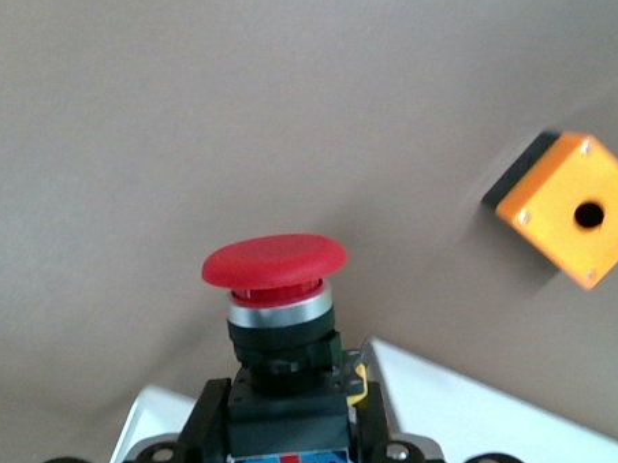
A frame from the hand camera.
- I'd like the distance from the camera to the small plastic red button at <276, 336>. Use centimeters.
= 13.9
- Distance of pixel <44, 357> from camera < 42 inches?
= Yep.
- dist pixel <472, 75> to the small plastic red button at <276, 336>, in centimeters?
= 30.3
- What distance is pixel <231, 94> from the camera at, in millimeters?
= 379
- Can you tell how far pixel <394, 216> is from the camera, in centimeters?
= 40.3
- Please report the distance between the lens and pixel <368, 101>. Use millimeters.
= 380
